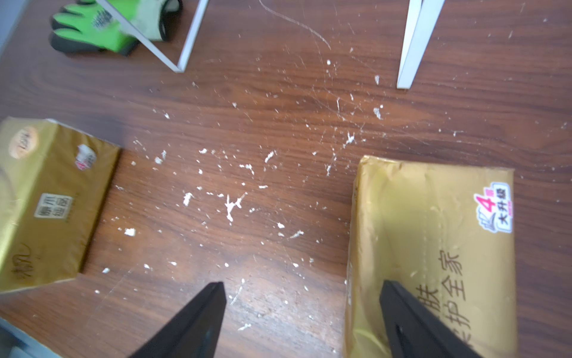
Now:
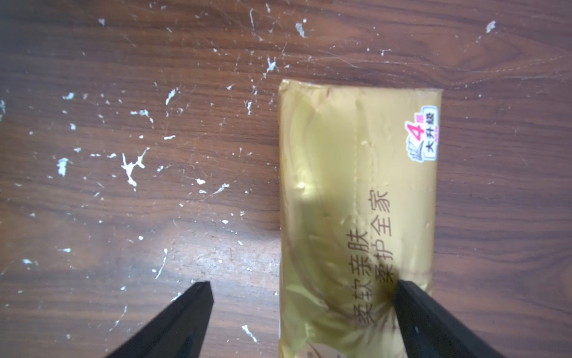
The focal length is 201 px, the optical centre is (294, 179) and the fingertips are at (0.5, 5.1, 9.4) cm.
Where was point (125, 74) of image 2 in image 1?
[242, 139]
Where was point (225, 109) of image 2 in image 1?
[309, 169]
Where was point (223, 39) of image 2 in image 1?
[314, 118]
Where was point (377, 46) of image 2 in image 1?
[448, 128]
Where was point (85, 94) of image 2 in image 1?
[213, 150]
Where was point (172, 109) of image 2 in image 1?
[269, 165]
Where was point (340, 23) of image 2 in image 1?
[413, 108]
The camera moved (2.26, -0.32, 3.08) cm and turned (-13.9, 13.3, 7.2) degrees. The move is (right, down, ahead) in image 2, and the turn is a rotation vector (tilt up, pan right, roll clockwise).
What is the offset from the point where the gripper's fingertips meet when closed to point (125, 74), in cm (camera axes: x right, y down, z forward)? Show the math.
Match in image 1: (242, 139)
Lens distortion: small
With the camera's turn undone = (242, 139) rotated by (13.9, -13.3, -7.2) degrees = (172, 89)
Disparity in x = 172 − 125 = 47 px
Pixels from centre = 172 − 294 = -122 px
Depth = (focal length × move right − pixels from centre × move ahead) ÷ disparity = (201 × 2.26 − (-122) × 3.08) ÷ 47 = (454.26 − (-375.76)) ÷ 47 = 830.02 ÷ 47 = 17.7 cm
Right of the camera ≈ -15.0 cm
Down from the camera ≈ -8.7 cm
Offset = (right, down, depth) − fingertips = (-15.0, -8.7, 17.7) − (0.5, 5.1, 9.4) = (-15.5, -13.8, 8.3) cm
If I closed now, would that point be between the fingertips? no
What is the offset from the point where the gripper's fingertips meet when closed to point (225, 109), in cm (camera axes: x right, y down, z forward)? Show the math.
Match in image 1: (309, 169)
Lens distortion: small
With the camera's turn undone = (309, 169) rotated by (13.9, -13.3, -7.2) degrees = (257, 119)
Disparity in x = 257 − 225 = 32 px
Pixels from centre = 257 − 294 = -37 px
Depth = (focal length × move right − pixels from centre × move ahead) ÷ disparity = (201 × 2.26 − (-37) × 3.08) ÷ 32 = (454.26 − (-113.96)) ÷ 32 = 568.22 ÷ 32 = 17.8 cm
Right of the camera ≈ -6.1 cm
Down from the camera ≈ -5.9 cm
Offset = (right, down, depth) − fingertips = (-6.1, -5.9, 17.8) − (0.5, 5.1, 9.4) = (-6.6, -11.0, 8.4) cm
If I closed now, would that point be between the fingertips? no
